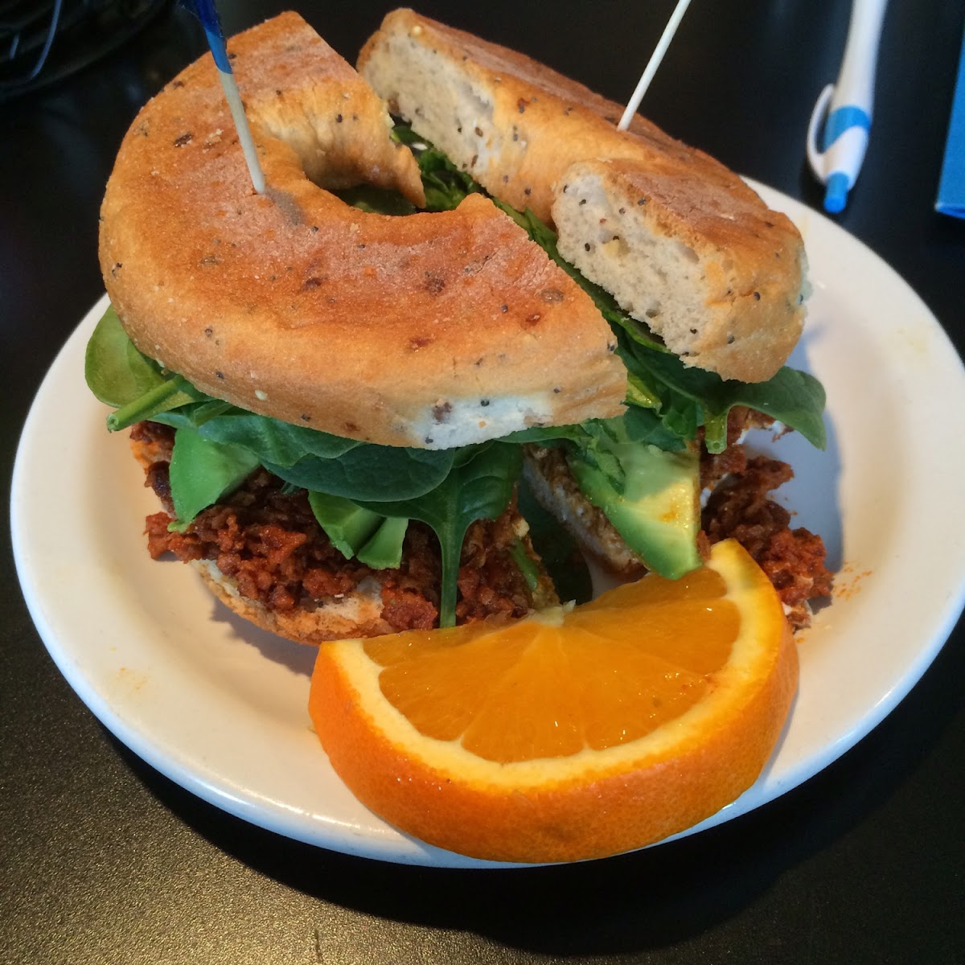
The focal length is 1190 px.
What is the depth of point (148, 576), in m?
0.224
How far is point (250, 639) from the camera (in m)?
0.221
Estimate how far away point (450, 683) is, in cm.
18.9
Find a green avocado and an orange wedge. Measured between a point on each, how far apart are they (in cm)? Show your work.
Green avocado: pixel (648, 502), depth: about 22.5 cm
Orange wedge: pixel (568, 718), depth: about 18.0 cm
Offset in the image plane: about 3.7 cm
Depth offset = 22.5 - 18.0 = 4.5 cm
Straight-line distance = sqrt(offset in the image plane^2 + depth offset^2) = sqrt(3.7^2 + 4.5^2) = 5.8 cm
